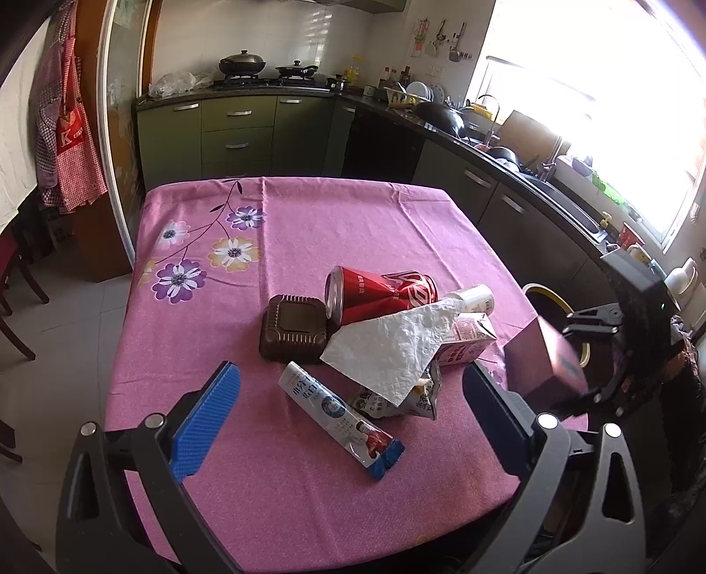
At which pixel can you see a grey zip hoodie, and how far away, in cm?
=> There isn't a grey zip hoodie in this view.
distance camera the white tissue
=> Maybe 23 centimeters.
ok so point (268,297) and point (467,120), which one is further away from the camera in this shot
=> Point (467,120).
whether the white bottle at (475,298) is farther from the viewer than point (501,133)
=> no
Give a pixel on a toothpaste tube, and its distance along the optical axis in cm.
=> (340,420), 20 centimeters
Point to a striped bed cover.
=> I don't see a striped bed cover.
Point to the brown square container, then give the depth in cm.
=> (294,329), 25 centimeters
